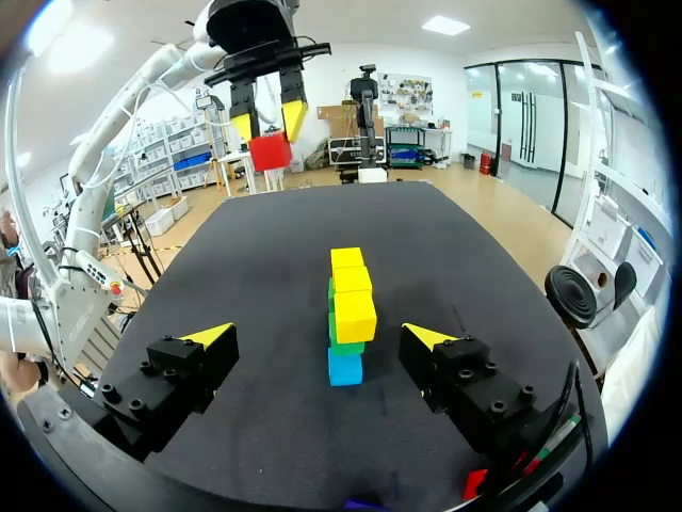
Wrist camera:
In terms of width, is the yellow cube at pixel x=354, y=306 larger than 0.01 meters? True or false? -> true
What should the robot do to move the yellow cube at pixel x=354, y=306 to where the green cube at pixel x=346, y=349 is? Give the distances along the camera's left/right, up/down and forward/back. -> 0.003 meters left; 0.046 meters down; 0.020 meters forward
